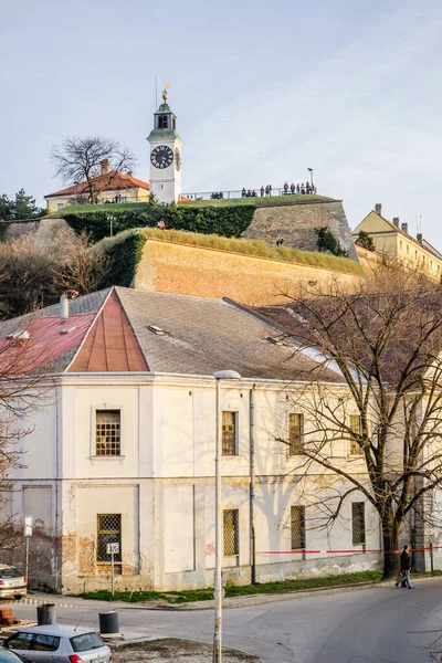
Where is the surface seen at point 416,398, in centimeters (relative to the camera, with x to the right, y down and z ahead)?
(723, 248, 3759)

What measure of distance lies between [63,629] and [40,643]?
58 cm

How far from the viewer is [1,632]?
81.6ft

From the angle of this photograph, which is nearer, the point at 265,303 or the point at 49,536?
the point at 49,536

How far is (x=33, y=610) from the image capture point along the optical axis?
96.8 ft

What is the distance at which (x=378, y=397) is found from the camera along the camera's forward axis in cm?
4038

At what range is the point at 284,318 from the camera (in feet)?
161

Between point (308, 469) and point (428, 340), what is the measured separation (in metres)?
7.33

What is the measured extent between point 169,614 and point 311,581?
9.39m

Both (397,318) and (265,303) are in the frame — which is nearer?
(397,318)

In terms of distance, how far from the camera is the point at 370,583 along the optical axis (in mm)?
35969

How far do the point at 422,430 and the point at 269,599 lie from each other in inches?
348

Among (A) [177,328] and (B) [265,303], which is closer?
(A) [177,328]

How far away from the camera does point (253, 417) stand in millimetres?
37844

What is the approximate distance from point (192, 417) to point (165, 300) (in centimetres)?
863

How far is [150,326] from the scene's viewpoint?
38.8 m

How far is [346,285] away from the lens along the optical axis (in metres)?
74.2

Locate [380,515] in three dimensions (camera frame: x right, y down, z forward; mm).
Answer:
(5883, 6778, 37344)

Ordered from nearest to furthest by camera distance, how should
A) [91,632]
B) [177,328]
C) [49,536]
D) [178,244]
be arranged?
1. [91,632]
2. [49,536]
3. [177,328]
4. [178,244]

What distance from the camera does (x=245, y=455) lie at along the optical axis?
37.4 meters

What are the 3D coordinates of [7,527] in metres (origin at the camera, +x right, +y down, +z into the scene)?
(-7.29, 6.69, 34.56)

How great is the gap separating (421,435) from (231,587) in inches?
344

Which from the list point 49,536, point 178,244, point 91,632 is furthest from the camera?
point 178,244
